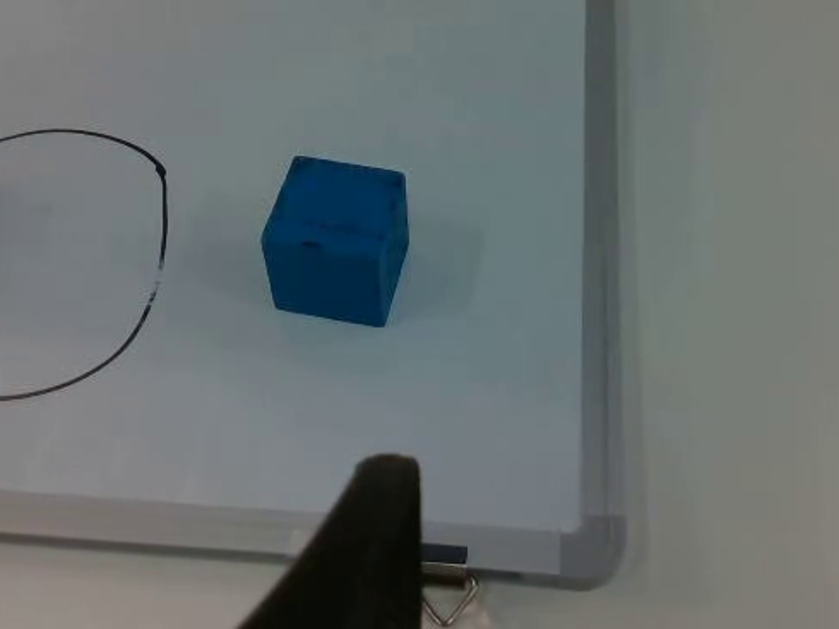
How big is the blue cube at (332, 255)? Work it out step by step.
Real size ~ 6.7 cm
Edge pixels: (322, 315), (348, 163)
Apparent size = sqrt((348 - 322)**2 + (315 - 163)**2) = 154 px
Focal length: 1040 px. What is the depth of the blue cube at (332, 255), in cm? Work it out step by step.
Depth = focal length * real size / apparent size = 1040 * 6.7 / 154 = 45.2 cm
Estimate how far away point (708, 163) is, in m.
0.53
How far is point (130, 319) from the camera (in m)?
0.46
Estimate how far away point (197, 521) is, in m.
0.40
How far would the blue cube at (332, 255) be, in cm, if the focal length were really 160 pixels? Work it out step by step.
Depth = focal length * real size / apparent size = 160 * 6.7 / 154 = 7.0 cm
